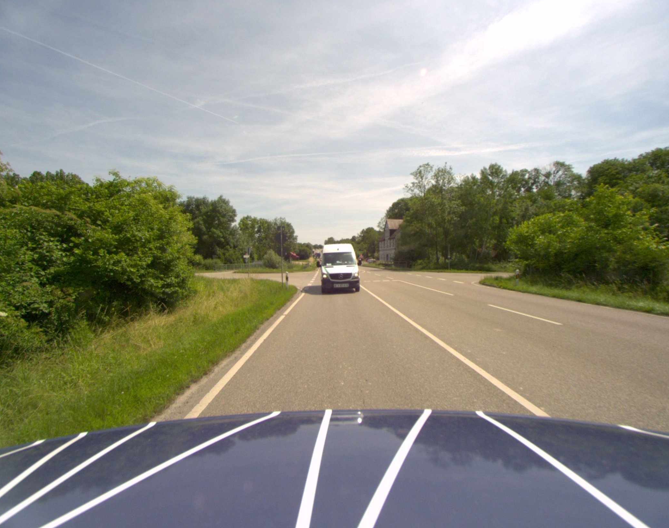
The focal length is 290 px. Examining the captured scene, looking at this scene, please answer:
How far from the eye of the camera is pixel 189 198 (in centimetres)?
5657

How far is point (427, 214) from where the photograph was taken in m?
46.9

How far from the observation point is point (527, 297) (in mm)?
13231

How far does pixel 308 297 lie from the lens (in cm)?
1409

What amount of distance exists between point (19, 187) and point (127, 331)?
403 centimetres

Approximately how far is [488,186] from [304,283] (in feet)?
113

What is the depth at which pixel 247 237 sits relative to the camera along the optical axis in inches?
2350

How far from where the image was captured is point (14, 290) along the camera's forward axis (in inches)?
196

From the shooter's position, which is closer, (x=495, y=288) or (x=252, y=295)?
(x=252, y=295)

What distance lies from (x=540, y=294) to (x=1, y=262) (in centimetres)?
1704

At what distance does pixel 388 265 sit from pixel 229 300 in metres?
39.8

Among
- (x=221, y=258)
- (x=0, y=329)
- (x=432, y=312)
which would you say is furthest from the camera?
(x=221, y=258)

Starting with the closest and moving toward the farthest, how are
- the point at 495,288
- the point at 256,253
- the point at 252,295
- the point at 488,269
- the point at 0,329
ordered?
the point at 0,329 → the point at 252,295 → the point at 495,288 → the point at 488,269 → the point at 256,253

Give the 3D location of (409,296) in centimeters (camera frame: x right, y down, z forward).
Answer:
(336, 146, 1333)

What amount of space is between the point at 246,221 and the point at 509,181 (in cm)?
5300

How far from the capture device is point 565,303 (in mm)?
11368

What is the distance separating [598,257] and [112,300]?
1969 centimetres

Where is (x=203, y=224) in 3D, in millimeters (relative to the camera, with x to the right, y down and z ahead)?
(-24037, -7156, 53230)

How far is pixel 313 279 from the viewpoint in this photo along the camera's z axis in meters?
27.0

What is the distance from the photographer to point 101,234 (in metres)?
6.93

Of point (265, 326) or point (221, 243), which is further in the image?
point (221, 243)

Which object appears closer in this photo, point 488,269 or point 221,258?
point 488,269

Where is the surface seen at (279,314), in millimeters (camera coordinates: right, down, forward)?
(-1815, 1644, 9468)
